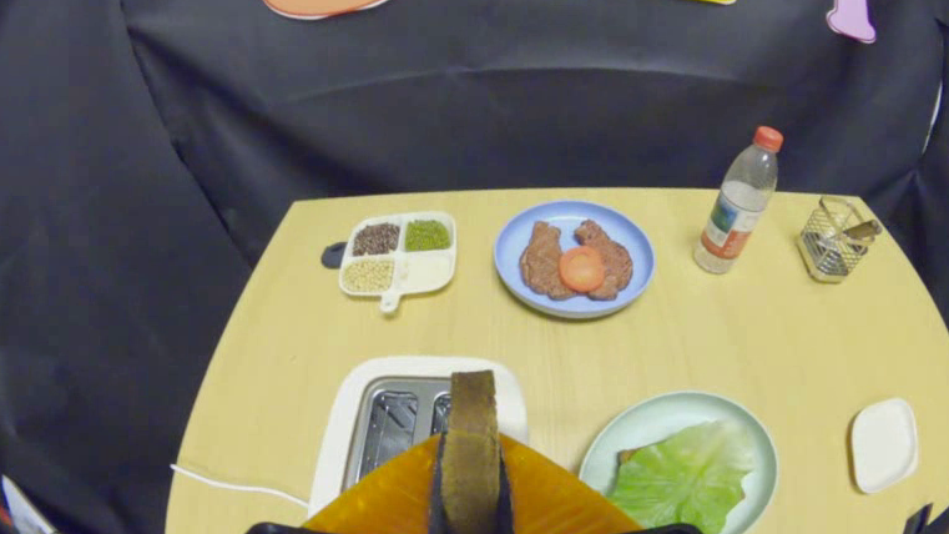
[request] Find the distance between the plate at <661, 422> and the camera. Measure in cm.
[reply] approximately 34.0 cm
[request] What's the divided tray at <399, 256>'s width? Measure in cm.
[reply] approximately 15.8 cm
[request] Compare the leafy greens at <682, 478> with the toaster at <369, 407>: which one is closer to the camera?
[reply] the toaster
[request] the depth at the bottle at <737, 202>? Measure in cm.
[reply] approximately 40.0 cm
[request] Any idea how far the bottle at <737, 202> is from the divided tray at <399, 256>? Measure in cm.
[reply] approximately 43.6 cm
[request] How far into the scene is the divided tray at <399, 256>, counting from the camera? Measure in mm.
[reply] approximately 526 mm
